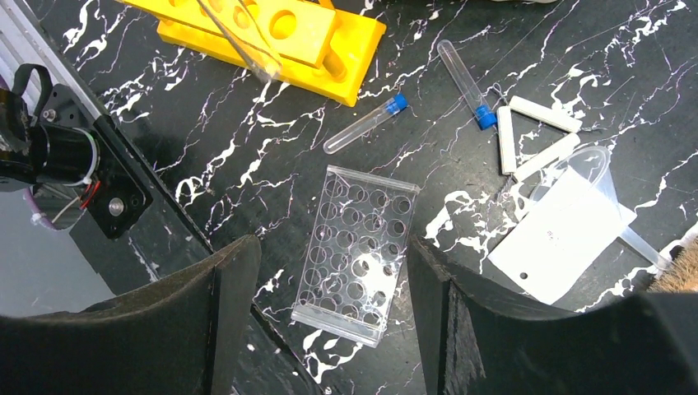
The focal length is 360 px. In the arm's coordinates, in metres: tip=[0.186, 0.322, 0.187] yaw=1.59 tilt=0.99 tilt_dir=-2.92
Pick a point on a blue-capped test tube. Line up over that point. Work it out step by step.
Blue-capped test tube: pixel (466, 84)
Going straight down, the gripper lands at: (395, 237)
Offset right in the image ~ 0.063 m
Offset up in the image ~ 0.126 m
Image right, in the arm's axes = (cos(yaw), sin(yaw)) = (cos(1.59), sin(1.59)) = (-0.019, 1.000)
Image up, in the arm's axes = (-sin(yaw), cos(yaw)) = (-1.000, -0.019)
Move = offset right * image right + offset up * image up = 0.063 * (-0.019, 1.000) + 0.126 * (-1.000, -0.019) = (-0.127, 0.061) m
Target = tip + move = (0.186, 0.322) + (-0.127, 0.061) = (0.059, 0.383) m
Distance to move = sqrt((-0.127)**2 + 0.061**2) = 0.141 m
Lined up already (within 0.02 m)? 0.141 >= 0.02, so no
